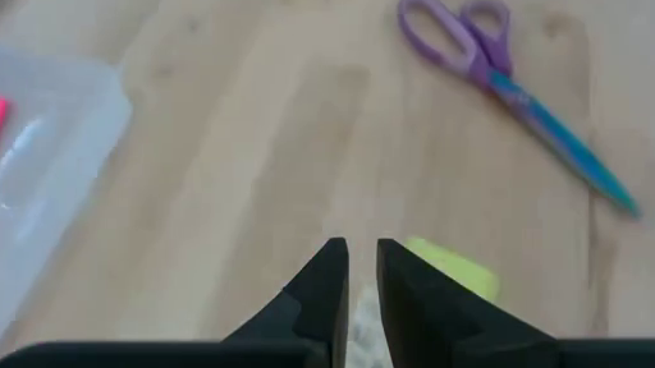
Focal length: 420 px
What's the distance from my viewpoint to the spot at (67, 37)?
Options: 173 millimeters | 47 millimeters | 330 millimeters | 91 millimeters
330 millimeters
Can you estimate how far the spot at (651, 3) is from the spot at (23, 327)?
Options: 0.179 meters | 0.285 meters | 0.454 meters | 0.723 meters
0.454 meters
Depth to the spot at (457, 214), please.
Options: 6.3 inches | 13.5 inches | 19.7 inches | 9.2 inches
9.2 inches
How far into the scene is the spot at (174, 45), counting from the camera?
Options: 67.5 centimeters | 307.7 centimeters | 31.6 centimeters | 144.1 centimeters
31.6 centimeters
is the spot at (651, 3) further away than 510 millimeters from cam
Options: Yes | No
No
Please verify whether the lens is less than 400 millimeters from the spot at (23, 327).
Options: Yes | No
Yes
